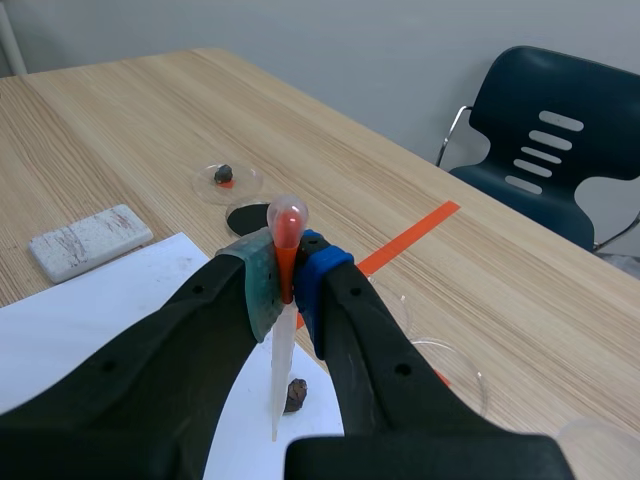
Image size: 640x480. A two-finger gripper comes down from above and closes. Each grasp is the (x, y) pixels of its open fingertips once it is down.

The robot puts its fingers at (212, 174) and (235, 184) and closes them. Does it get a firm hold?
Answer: Yes

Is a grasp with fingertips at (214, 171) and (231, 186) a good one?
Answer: Yes

